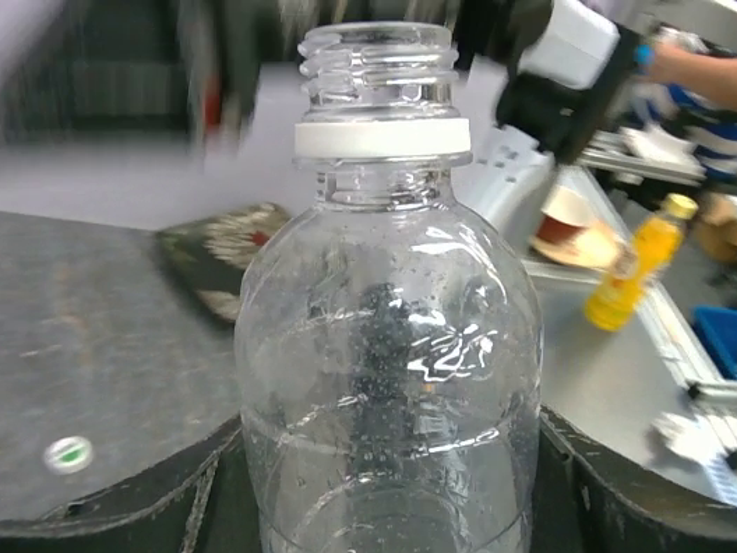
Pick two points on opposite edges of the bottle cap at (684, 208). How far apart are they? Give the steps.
Physical size ≈ 4.3 cm
Edge pixels: (664, 201), (696, 212)
Size in pixels = sqrt((696 - 664)^2 + (212 - 201)^2) = 34 px
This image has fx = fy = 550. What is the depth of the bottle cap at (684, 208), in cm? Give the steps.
Depth = focal length * physical size / size in pixels = 550 * 4.3 / 34 = 69.6 cm
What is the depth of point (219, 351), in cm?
62.9
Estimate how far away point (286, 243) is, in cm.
9.5
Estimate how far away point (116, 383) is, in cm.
56.5
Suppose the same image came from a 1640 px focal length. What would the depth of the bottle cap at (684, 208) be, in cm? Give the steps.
Depth = focal length * physical size / size in pixels = 1640 * 4.3 / 34 = 207.4 cm
